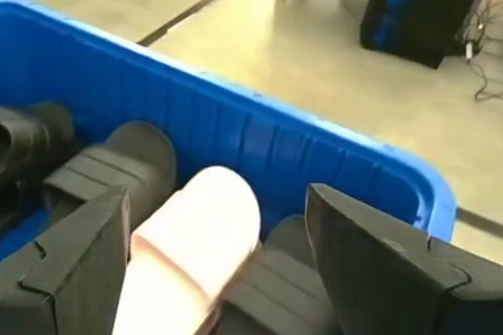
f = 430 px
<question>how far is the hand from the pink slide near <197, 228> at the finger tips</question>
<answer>roughly 29 cm</answer>
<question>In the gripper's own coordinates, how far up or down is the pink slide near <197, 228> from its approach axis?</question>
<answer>down: 17 cm</answer>
